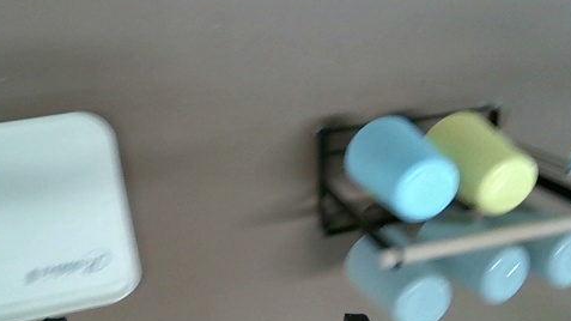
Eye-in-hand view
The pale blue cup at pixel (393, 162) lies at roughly 39.9 centimetres from the camera.
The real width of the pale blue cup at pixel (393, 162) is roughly 6.6 centimetres.
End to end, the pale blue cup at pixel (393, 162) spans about 10.5 centimetres.
